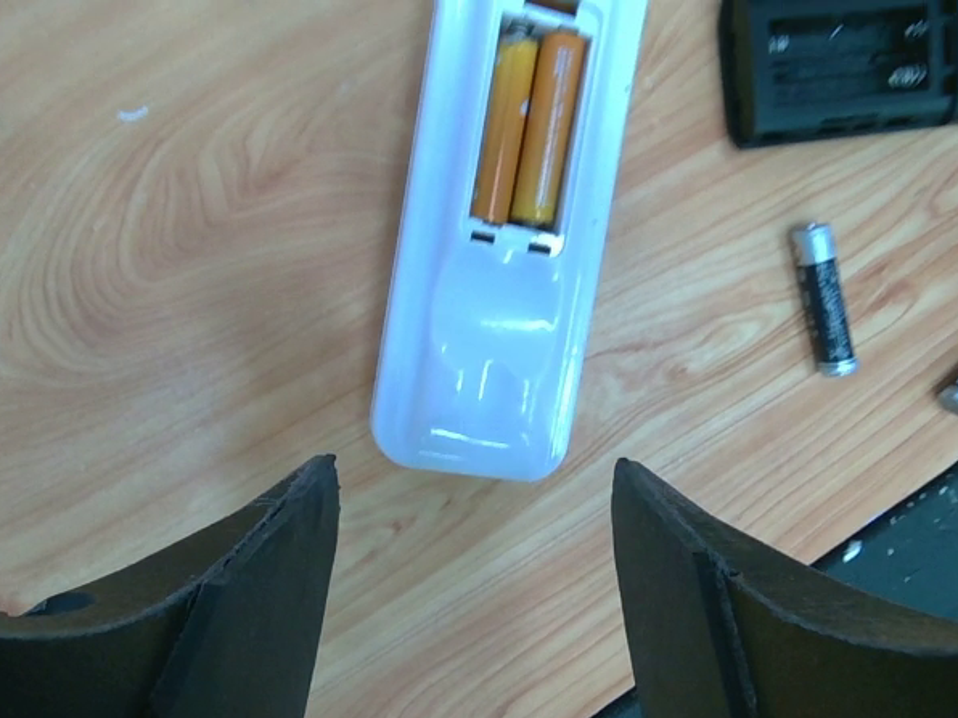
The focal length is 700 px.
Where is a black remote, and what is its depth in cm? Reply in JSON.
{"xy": [912, 55], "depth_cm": 18.6}
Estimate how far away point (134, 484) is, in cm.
16.9
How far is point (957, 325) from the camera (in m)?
0.21
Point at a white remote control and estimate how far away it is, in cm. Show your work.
Location: (502, 307)
Edges: (403, 214), (603, 246)
Apparent size = √((603 − 403)² + (246 − 214)²) = 203 px
Actual size ≈ 5.0 cm
Distance = focal length × actual size / apparent size = 700 × 5.0 / 203 = 17.2 cm
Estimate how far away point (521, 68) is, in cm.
16.3
